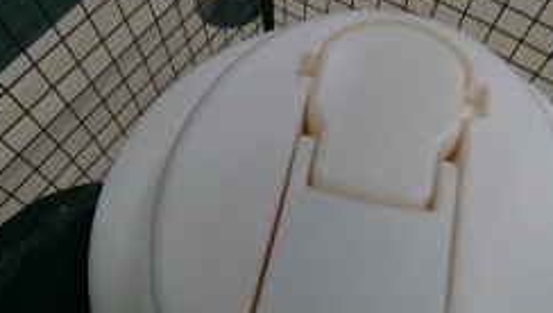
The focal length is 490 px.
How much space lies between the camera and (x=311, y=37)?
0.075m

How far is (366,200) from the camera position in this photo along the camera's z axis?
0.061 metres

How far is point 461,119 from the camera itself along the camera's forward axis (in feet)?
0.213

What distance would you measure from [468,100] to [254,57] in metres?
0.031

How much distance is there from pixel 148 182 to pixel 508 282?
1.94 inches

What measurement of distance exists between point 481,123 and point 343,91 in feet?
0.063

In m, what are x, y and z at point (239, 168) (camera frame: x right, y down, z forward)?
(-0.005, 0.002, 0.065)

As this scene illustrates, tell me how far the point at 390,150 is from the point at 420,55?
1.7 centimetres

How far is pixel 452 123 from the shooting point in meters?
0.064

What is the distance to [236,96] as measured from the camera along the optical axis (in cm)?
7.1

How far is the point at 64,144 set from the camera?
29.5 cm

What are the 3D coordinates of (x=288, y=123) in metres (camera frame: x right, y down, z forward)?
(0.002, -0.004, 0.068)

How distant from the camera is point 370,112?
0.066 meters

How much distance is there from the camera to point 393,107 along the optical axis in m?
0.066

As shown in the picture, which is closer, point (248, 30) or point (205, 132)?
point (205, 132)

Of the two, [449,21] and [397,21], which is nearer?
[397,21]

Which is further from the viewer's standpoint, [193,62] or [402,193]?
[193,62]

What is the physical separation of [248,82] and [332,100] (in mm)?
13

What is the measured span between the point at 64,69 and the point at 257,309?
30.5 centimetres

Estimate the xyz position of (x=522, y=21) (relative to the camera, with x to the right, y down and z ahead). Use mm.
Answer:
(165, -91, 323)

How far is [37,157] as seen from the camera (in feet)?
0.962
